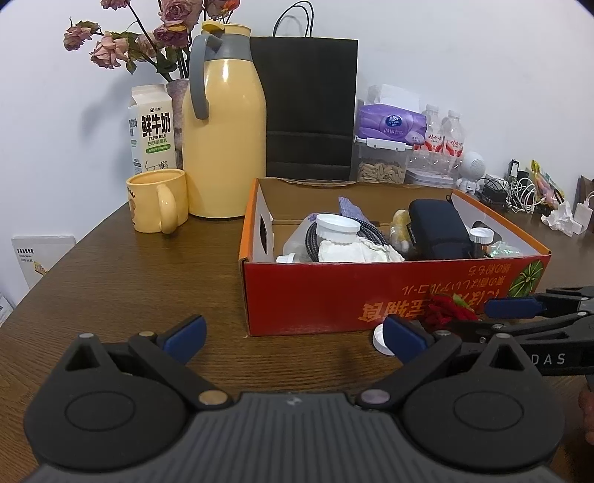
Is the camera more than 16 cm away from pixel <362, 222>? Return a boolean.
true
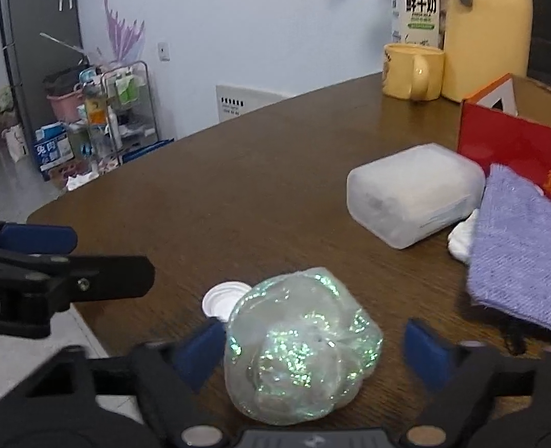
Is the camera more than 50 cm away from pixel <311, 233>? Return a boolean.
false
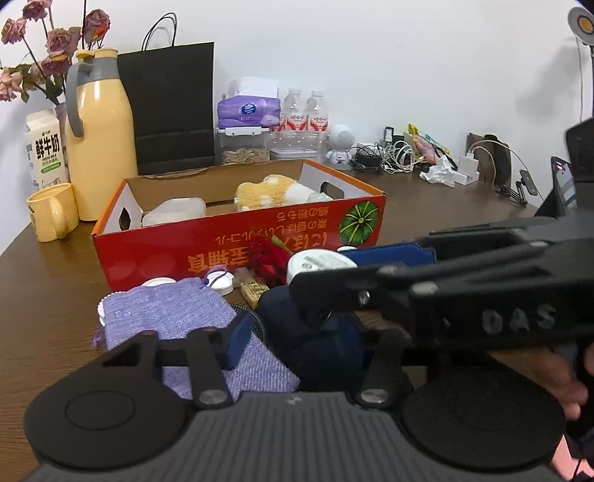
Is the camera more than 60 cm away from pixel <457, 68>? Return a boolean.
true
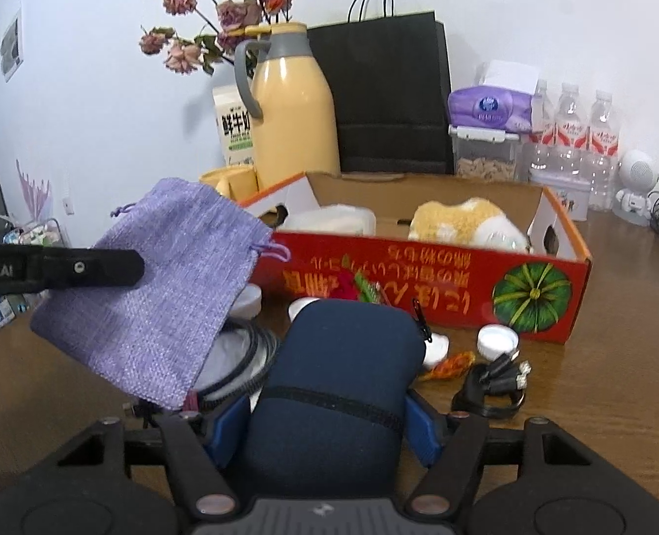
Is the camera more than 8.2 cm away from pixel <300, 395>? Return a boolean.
true
